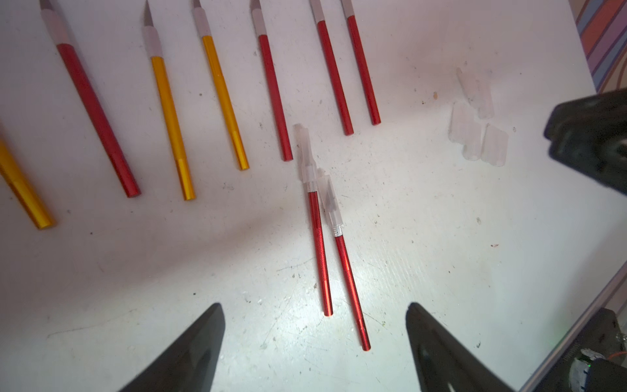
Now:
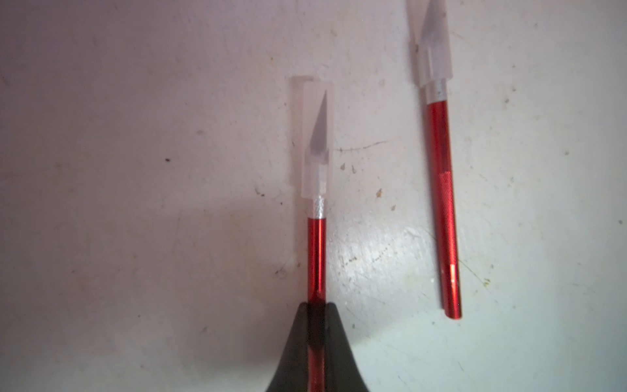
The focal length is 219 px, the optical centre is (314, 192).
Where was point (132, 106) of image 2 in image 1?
[173, 268]
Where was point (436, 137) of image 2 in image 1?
[340, 251]
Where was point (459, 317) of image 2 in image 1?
[369, 349]
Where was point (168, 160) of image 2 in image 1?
[194, 293]
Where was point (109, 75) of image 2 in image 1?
[161, 254]
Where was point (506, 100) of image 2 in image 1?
[376, 222]
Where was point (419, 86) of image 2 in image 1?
[329, 225]
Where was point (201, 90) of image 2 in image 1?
[212, 252]
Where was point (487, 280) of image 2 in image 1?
[383, 322]
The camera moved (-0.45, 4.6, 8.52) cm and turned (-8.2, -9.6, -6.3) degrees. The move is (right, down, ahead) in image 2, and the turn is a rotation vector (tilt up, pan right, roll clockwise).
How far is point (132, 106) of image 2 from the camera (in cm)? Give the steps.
Same point in image 1: (173, 268)
Lens distortion: small
Corrected for the turn = (173, 268) rotated by (8.2, 9.6, 6.3) degrees = (219, 217)
Disparity in y = 217 − 106 = 111 px
Pixels from centre = 217 − 192 = 25 px
Depth = (focal length × move down − pixels from centre × move ahead) ÷ disparity = (219 × 4.6 − 25 × 8.52) ÷ 111 = (1007.4 − 213) ÷ 111 = 794.4 ÷ 111 = 7.2 cm
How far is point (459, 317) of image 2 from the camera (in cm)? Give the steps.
Same point in image 1: (369, 349)
Lens distortion: small, but non-square pixels can throw off triangulation
Estimated depth ≈ 10.6 cm
